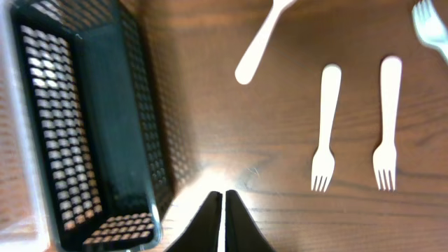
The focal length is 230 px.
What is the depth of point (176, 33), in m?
0.308
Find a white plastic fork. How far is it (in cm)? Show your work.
Position in the image: (323, 171)
Opposite edges: (321, 191), (331, 64)
Size in pixels = √((331 − 321)² + (191 − 64)²) = 127 px
Actual size ≈ 16.2 cm
Distance from the camera = focal length × actual size / size in pixels = 230 × 16.2 / 127 = 29.3 cm
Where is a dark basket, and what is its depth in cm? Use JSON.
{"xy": [87, 87], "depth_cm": 32.7}
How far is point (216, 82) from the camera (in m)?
0.305
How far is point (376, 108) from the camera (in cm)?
27.8
